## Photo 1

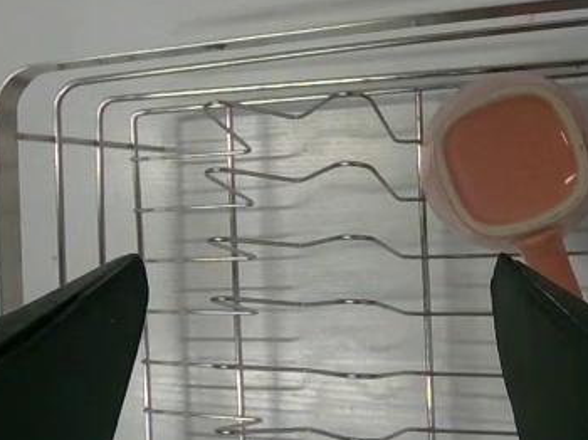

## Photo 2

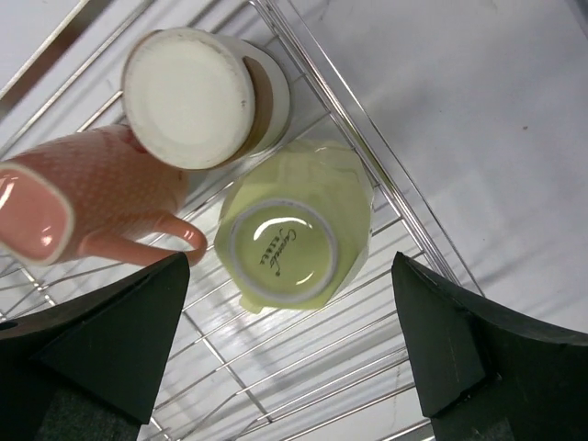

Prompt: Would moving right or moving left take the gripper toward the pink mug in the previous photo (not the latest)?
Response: Right.

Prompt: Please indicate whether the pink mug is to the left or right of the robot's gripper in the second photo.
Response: Left.

